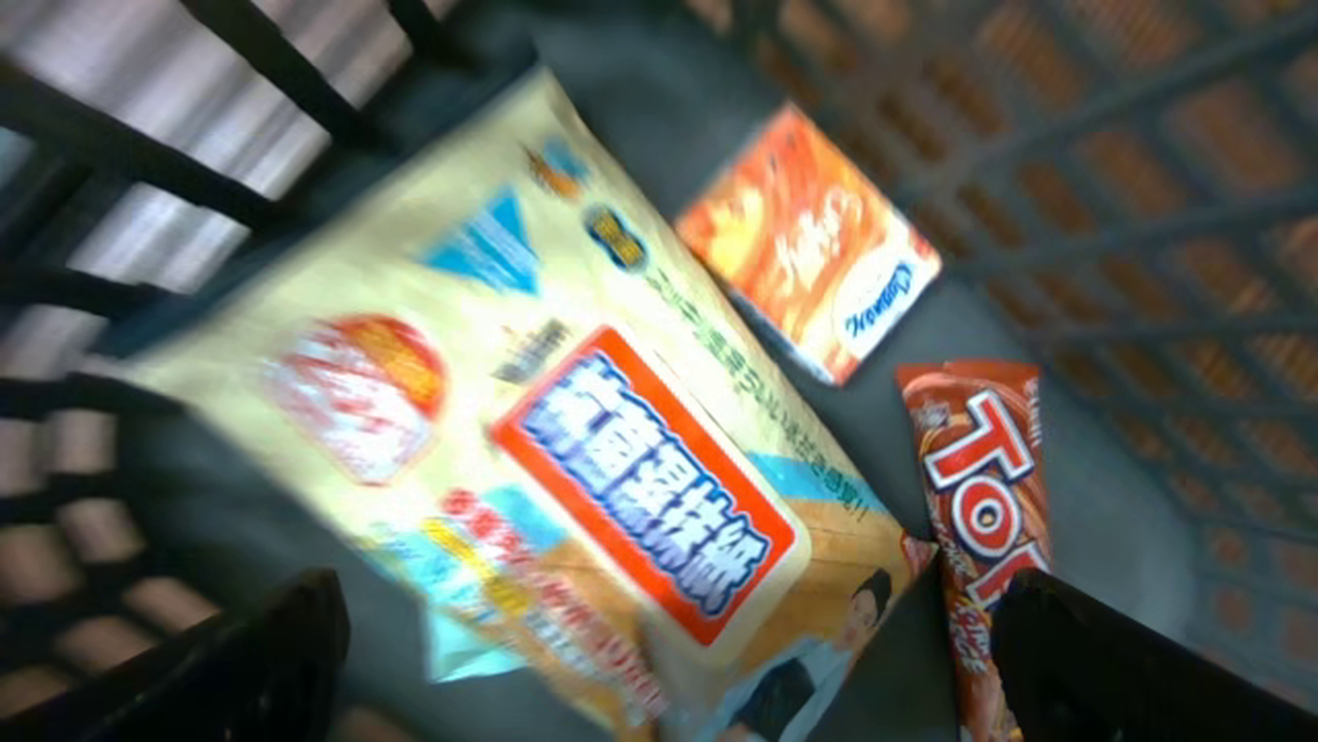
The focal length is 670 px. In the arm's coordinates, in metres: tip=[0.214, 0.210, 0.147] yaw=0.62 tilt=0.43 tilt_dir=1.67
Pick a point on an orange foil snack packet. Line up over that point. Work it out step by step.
Orange foil snack packet: at (793, 227)
Where the gripper would land: (590, 474)
Error right in the image ≈ 0.065 m
Error up in the image ≈ 0.068 m
Image right, in the arm's axes = (cos(yaw), sin(yaw)) = (cos(0.62), sin(0.62)) = (0.814, 0.581)
Image up, in the arm's axes = (-sin(yaw), cos(yaw)) = (-0.581, 0.814)
Move = error right × image right + error up × image up = 0.065 × (0.814, 0.581) + 0.068 × (-0.581, 0.814) = (0.013, 0.093) m
New position = tip + move = (0.214, 0.210) + (0.013, 0.093) = (0.227, 0.303) m
Length of the move = √(0.013² + 0.093²) = 0.094 m
Lined up before the move (within 0.02 m)? 0.094 ≥ 0.02, so no
